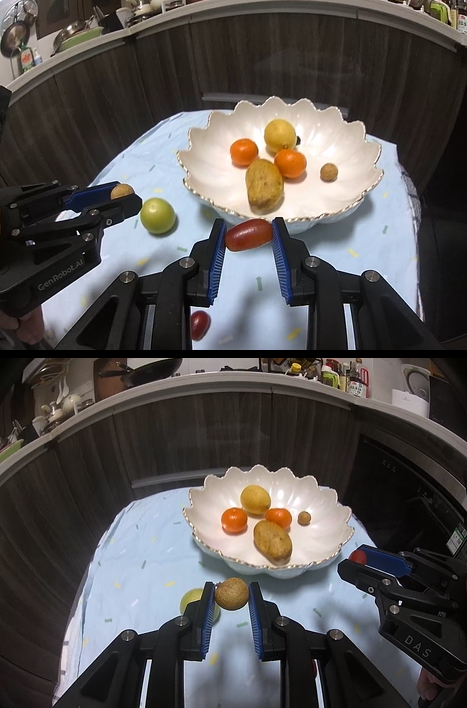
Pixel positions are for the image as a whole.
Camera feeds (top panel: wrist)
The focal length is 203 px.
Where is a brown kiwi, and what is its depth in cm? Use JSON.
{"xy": [264, 189], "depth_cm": 24.3}
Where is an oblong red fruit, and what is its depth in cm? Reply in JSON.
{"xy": [248, 235], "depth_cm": 11.0}
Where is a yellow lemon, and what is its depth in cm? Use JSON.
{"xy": [279, 136], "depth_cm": 30.7}
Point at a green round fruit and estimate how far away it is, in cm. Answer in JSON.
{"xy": [157, 215], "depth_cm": 22.6}
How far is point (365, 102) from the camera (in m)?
0.55
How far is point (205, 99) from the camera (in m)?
0.82
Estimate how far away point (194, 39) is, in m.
0.64
